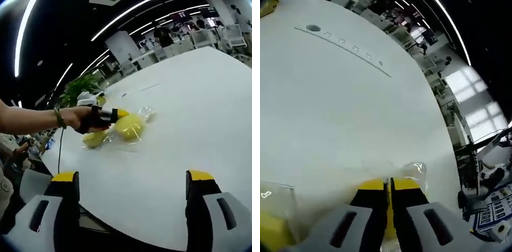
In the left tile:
The front-to-back separation from the table located at x=215, y=115 back to the green plant located at x=81, y=87 is 67.6 cm.
The front-to-back separation from the spot at pixel x=208, y=159 back to the spot at pixel x=53, y=146 is 85.0 cm.
The front-to-back separation from the spot at pixel x=66, y=181 back to the spot at pixel x=107, y=199 is 12.7 cm.
